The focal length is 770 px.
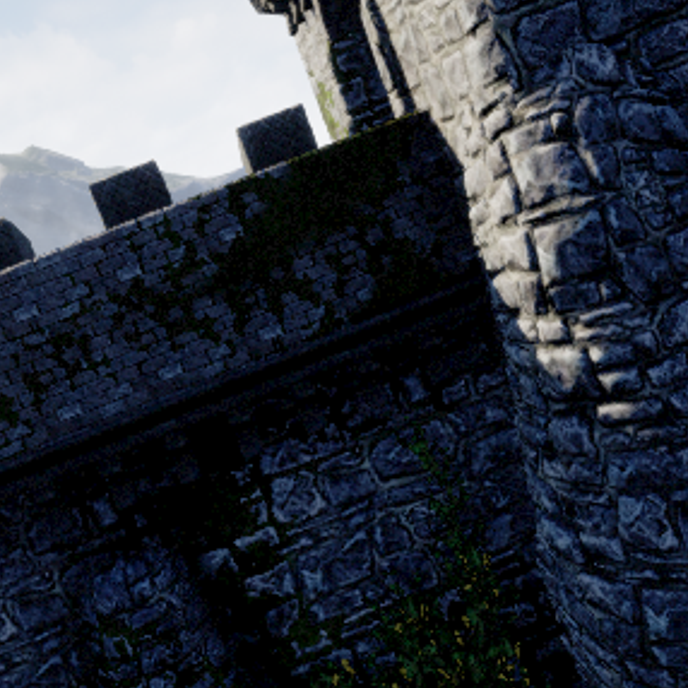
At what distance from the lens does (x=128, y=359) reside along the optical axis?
10458mm

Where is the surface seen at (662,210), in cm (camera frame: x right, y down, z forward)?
(322, -138, 823)

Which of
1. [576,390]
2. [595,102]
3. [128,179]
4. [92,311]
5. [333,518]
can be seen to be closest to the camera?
[595,102]

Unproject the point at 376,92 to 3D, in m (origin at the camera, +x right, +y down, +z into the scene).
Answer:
(0.54, -4.68, 14.27)

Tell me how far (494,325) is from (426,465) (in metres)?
2.35

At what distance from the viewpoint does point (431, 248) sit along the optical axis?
36.2ft

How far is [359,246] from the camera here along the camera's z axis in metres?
10.8

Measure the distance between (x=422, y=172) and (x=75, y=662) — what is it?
29.3ft

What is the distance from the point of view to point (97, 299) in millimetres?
10240

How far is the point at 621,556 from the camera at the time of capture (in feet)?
29.8

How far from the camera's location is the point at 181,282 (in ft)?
34.2

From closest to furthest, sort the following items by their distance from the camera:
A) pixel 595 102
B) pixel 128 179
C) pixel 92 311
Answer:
pixel 595 102 < pixel 92 311 < pixel 128 179

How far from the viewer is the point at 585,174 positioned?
804cm

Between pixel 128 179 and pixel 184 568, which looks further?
pixel 128 179

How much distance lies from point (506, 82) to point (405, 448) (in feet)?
18.8

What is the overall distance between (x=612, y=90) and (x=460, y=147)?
7.35ft

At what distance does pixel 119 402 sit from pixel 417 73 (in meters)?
6.12

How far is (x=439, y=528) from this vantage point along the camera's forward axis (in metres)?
12.3

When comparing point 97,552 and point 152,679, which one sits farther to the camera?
point 97,552

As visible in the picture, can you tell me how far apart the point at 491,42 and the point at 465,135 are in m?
1.60

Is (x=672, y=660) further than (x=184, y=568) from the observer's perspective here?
No

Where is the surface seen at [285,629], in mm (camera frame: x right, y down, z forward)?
(-976, 4416, 12088)

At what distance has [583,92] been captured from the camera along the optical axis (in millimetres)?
8188
